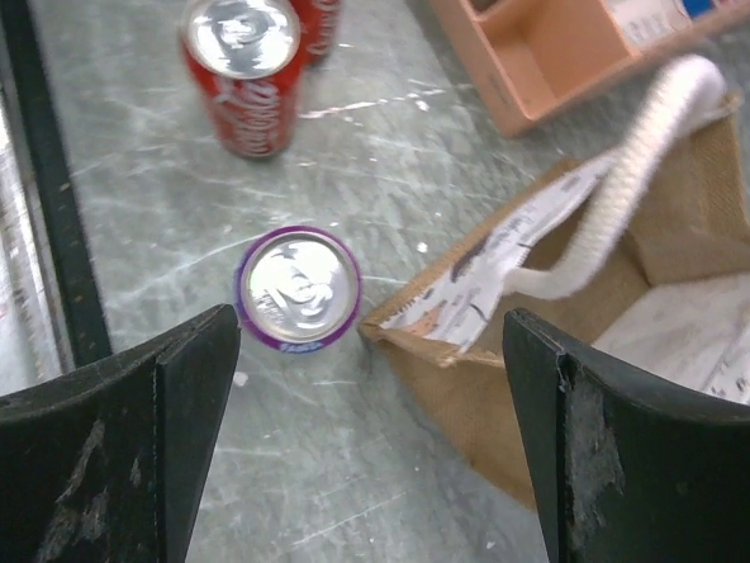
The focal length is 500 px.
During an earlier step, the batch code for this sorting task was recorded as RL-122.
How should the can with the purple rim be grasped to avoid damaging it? It should be held around its sides with light, even pressure so that the thin metal does not dent.
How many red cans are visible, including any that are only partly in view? There are two red cans visible.
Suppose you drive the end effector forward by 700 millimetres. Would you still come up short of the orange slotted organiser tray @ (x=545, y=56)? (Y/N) N.
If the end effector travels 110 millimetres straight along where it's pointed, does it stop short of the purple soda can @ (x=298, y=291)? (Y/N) N.
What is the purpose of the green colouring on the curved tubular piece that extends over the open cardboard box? The curved piece is white, not green.
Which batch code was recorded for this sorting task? The recorded batch code was RL-122.
